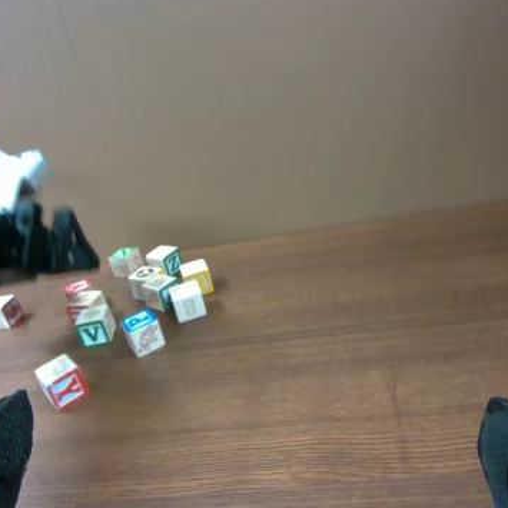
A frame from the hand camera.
If a scanner read the photo column by column starting from the left, which would it reach first: the pale wooden cube at (140, 324) or the red-faced cube at (57, 374)?
Answer: the red-faced cube
If the red-faced cube at (57, 374) tows the pale wooden cube at (140, 324) behind it, which way is the pair heading in the image, left or right?
Answer: left
